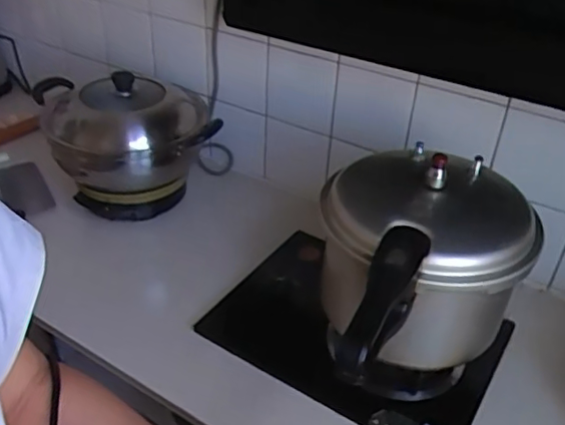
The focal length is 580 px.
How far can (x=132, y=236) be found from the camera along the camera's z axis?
112.4cm

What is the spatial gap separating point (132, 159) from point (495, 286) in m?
0.633

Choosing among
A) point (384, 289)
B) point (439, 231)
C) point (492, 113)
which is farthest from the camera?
point (492, 113)

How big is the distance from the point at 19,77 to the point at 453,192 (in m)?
1.153

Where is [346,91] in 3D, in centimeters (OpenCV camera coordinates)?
(11.2, -21.3, 103.2)

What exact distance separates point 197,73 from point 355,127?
341 millimetres

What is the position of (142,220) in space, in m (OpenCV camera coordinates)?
(-0.265, 0.014, 1.109)

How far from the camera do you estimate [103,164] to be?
99.4 cm

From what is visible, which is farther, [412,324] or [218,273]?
[218,273]

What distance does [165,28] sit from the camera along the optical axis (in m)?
1.139

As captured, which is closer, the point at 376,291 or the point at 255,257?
the point at 376,291

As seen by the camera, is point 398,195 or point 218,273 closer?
point 398,195

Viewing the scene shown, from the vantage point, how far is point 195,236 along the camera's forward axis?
44.94 inches

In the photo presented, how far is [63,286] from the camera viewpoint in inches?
42.08

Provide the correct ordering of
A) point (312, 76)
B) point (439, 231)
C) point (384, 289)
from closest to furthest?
point (384, 289), point (439, 231), point (312, 76)

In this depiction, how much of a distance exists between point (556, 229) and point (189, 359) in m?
0.680

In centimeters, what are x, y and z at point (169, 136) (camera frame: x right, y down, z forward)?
(-20.2, -13.5, 104.5)

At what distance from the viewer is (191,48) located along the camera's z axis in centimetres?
113.6

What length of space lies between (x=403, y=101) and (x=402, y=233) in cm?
38.6

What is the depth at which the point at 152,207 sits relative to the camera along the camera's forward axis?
1090 mm

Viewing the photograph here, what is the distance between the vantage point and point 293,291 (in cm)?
96.5

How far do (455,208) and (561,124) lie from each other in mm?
298

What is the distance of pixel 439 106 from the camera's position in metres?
0.970
